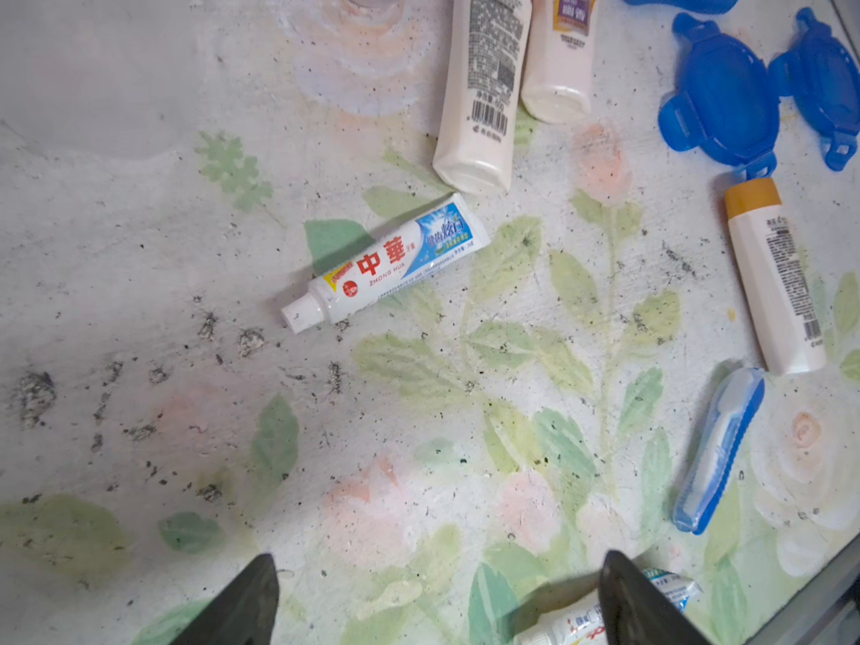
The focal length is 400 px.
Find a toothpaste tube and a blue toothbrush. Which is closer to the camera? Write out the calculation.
Toothpaste tube: pixel (385, 269), depth ≈ 17.1 cm
Blue toothbrush: pixel (719, 449), depth ≈ 23.0 cm
Comparison: 17.1 < 23.0
Closer: toothpaste tube
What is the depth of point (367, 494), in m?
0.17
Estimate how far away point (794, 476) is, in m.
0.27
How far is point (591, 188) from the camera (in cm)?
23.6
